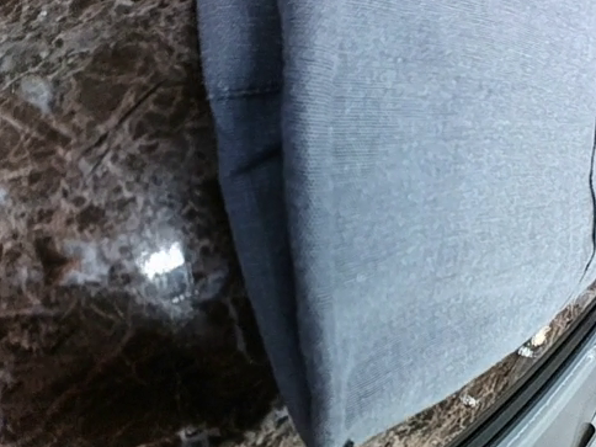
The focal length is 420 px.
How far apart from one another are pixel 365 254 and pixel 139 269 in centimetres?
4.6

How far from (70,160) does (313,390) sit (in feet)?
0.214

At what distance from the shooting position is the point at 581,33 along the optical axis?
0.419 ft

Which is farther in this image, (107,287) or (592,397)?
(592,397)

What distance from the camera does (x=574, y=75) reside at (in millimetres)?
128

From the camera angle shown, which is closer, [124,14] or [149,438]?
[124,14]

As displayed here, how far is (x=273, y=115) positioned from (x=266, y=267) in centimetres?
2.8

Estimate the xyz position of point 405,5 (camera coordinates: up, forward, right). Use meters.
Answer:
(0.047, 0.080, 0.022)

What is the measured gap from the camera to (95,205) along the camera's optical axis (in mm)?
65

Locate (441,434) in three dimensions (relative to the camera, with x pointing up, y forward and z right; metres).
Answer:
(-0.095, 0.167, 0.064)

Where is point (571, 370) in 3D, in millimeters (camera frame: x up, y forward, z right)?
(-120, 283, 226)

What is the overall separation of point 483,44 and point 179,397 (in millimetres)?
112

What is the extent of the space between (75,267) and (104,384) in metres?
0.025

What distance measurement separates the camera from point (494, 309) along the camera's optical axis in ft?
0.399

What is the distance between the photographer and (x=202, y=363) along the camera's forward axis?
0.085 m

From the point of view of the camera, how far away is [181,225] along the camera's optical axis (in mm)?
75

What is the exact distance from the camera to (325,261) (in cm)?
8.2

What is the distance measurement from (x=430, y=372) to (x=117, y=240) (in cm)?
8.7

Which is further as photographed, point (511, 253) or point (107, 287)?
point (511, 253)

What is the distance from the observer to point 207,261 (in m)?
0.080

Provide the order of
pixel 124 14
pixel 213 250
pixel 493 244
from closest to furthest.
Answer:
1. pixel 124 14
2. pixel 213 250
3. pixel 493 244

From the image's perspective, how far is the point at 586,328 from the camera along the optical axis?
0.950ft

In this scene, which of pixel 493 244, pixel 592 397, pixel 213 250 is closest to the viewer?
pixel 213 250
